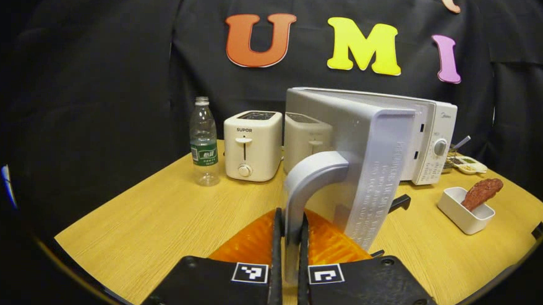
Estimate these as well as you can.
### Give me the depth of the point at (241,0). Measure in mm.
613 mm

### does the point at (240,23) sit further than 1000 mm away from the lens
Nope

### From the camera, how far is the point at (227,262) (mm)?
77 mm

